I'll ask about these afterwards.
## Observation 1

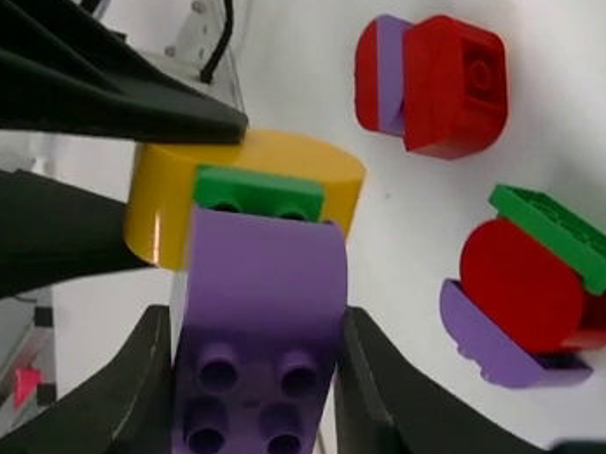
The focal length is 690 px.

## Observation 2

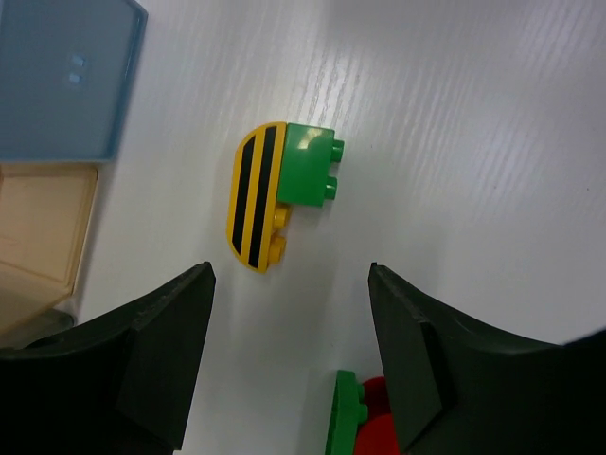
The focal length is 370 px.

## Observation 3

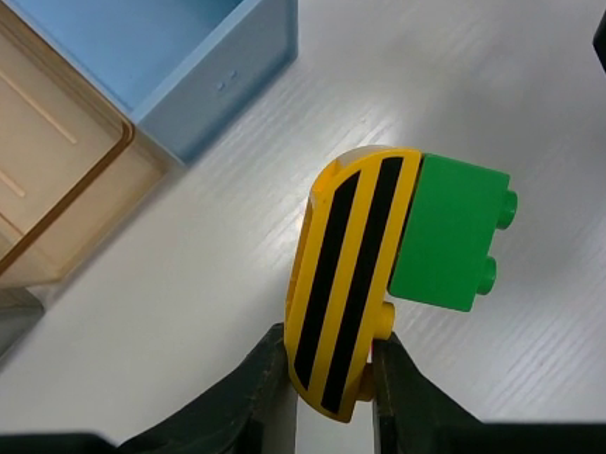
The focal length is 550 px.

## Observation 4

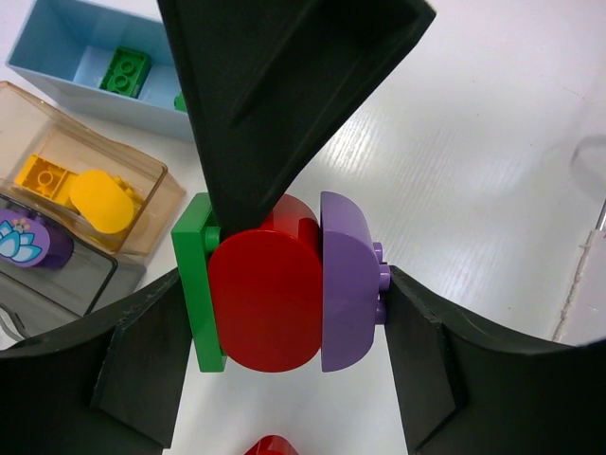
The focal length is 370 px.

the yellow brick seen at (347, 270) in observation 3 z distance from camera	11.7 centimetres
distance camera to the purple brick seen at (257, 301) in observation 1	13.3 centimetres
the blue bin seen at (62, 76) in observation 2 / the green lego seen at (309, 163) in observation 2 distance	9.7 centimetres
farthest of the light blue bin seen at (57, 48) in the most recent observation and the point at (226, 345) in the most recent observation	the light blue bin seen at (57, 48) in the most recent observation
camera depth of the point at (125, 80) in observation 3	25.6 centimetres
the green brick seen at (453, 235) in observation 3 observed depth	11.5 centimetres
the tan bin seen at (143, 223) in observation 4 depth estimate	29.6 centimetres
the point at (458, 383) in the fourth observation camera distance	7.4 centimetres
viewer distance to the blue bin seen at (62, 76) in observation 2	13.5 centimetres
